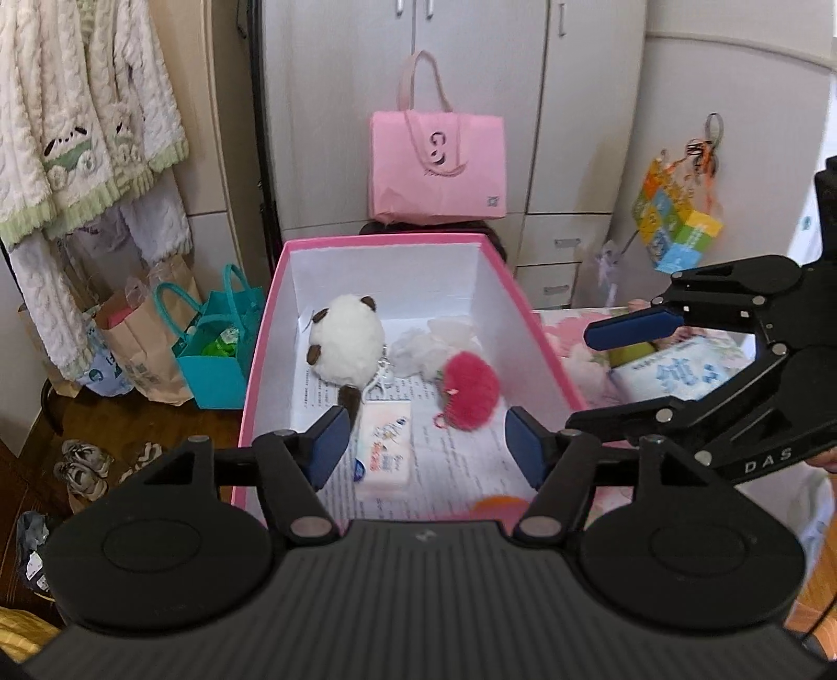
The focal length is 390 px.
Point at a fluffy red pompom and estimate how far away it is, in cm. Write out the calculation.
Pixel: (469, 381)
Edges: (471, 352), (471, 429)
Span in the image = 429 - 352 = 77 px
Real span ≈ 6.5 cm
Distance from the camera = focal length * real span / span in the image = 390 * 6.5 / 77 = 32.9 cm
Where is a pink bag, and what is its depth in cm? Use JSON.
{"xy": [437, 168], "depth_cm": 82.8}
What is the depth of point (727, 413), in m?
0.11
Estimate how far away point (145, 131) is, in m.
0.64
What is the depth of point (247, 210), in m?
1.09
